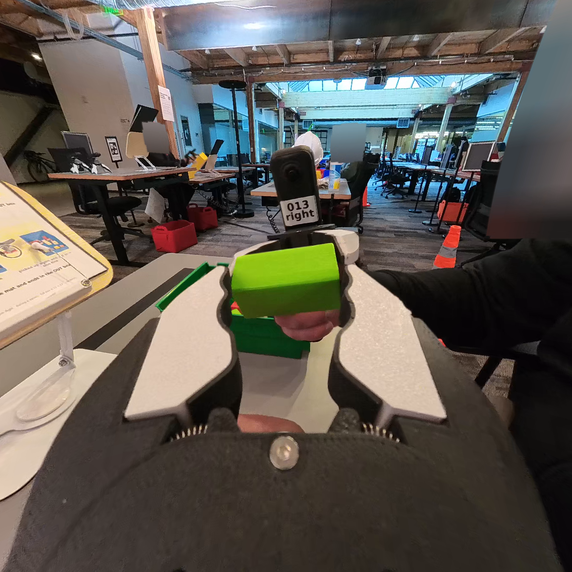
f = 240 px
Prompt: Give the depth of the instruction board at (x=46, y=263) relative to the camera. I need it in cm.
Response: 36.0 centimeters

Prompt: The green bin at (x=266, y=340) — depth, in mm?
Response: 452 millimeters

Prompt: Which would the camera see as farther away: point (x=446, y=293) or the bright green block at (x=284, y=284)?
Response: Point (x=446, y=293)

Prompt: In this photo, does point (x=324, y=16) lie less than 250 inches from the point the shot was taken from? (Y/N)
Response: Y

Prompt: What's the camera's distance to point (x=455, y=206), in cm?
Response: 360.3 centimeters

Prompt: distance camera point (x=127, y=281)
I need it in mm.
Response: 742 millimeters

